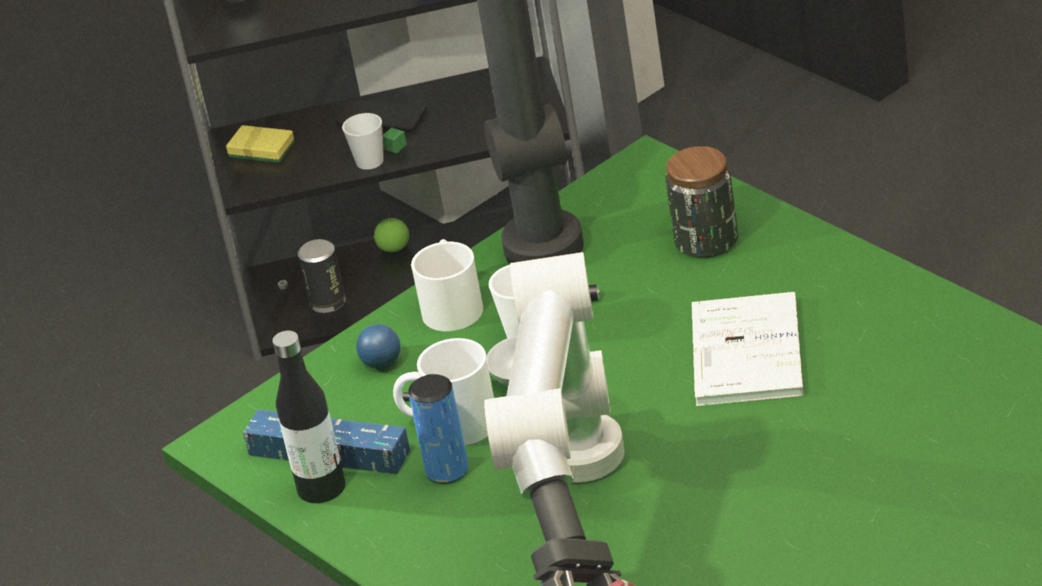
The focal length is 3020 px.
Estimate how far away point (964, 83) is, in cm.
573.1
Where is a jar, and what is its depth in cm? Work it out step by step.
Pixel: (701, 202)
Endpoints: (693, 146), (709, 256)
Size in the image = sqrt((709 - 693)^2 + (256 - 146)^2) = 111 px
Real size ≈ 14.4 cm
Depth = focal length * real size / size in the image = 3020 * 14.4 / 111 = 391.8 cm
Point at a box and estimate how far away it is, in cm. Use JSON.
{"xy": [350, 439], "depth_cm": 367.9}
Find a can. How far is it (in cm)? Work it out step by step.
Pixel: (438, 428)
Endpoints: (427, 374), (449, 482)
Size in the image = sqrt((449 - 427)^2 + (482 - 374)^2) = 110 px
Real size ≈ 14.0 cm
Depth = focal length * real size / size in the image = 3020 * 14.0 / 110 = 384.4 cm
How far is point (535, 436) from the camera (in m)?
3.218
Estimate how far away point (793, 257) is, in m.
3.907
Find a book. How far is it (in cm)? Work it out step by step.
Pixel: (746, 349)
Endpoints: (693, 354), (799, 343)
Size in the image = sqrt((799 - 693)^2 + (354 - 343)^2) = 107 px
Real size ≈ 13.1 cm
Depth = focal length * real size / size in the image = 3020 * 13.1 / 107 = 369.7 cm
